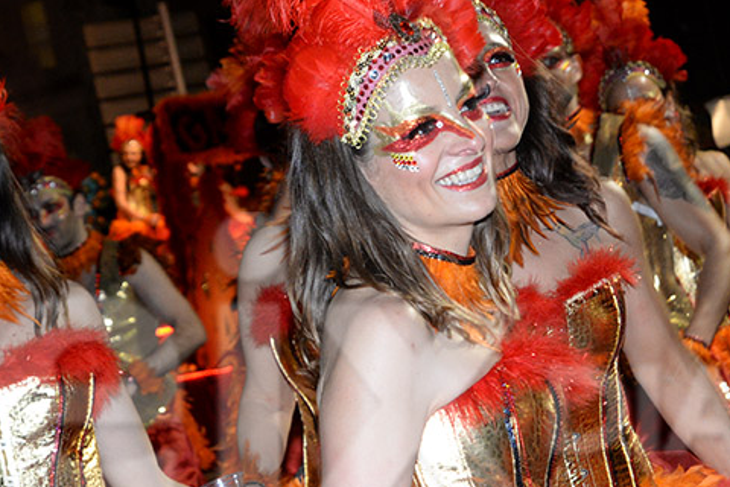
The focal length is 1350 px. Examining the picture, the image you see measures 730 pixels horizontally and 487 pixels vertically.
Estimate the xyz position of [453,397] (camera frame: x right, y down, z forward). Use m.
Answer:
(0.13, 0.23, 1.98)

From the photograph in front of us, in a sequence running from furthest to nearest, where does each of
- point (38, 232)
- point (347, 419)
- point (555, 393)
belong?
point (38, 232) → point (555, 393) → point (347, 419)

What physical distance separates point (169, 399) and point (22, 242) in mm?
2959

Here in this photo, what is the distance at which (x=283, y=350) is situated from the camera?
10.8 feet

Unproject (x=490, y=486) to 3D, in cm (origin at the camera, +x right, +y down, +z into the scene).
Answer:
(20, 38, 209)

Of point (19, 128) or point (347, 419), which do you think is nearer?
point (347, 419)

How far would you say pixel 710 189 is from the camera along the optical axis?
473 centimetres

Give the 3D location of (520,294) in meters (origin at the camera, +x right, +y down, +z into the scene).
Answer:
(0.27, 0.09, 2.34)

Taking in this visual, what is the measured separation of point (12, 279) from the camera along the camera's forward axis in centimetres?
304

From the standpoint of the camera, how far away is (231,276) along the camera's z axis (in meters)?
7.56

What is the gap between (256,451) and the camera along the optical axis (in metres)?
3.65

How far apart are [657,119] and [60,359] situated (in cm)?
268

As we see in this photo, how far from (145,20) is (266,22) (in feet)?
13.4

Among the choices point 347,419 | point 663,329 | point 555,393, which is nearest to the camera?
point 347,419

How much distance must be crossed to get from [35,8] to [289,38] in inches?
174

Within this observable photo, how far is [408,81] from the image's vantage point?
200cm

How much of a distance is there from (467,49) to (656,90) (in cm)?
294

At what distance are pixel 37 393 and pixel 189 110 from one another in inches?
218

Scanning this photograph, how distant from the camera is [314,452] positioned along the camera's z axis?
3.07 metres

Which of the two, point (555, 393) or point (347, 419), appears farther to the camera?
point (555, 393)

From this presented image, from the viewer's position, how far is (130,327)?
6.48 metres

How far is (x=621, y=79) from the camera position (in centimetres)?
506

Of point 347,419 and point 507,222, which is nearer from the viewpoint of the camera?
point 347,419
